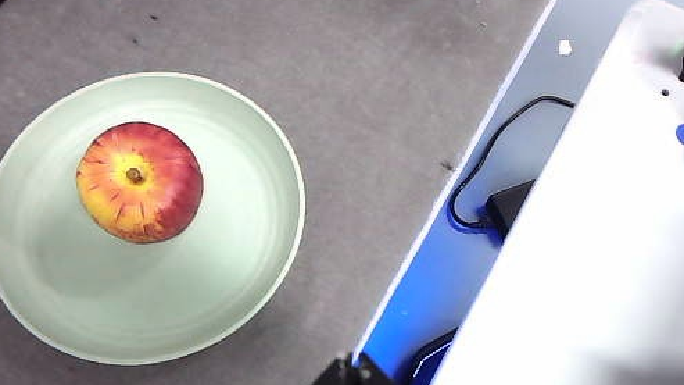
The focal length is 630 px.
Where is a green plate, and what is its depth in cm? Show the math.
Pixel: (110, 300)
Endpoints: (143, 74), (143, 363)
Size in pixels = 363 - 74 = 289 px
Actual size ≈ 19.6 cm
Distance = focal length × actual size / size in pixels = 630 × 19.6 / 289 = 42.7 cm
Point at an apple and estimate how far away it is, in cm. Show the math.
Pixel: (140, 179)
Endpoints: (96, 138), (184, 227)
Size in pixels = √((184 - 96)² + (227 - 138)²) = 125 px
Actual size ≈ 7.0 cm
Distance = focal length × actual size / size in pixels = 630 × 7.0 / 125 = 35.3 cm
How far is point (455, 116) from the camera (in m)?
0.46
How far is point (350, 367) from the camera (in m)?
0.12
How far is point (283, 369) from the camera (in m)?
0.39
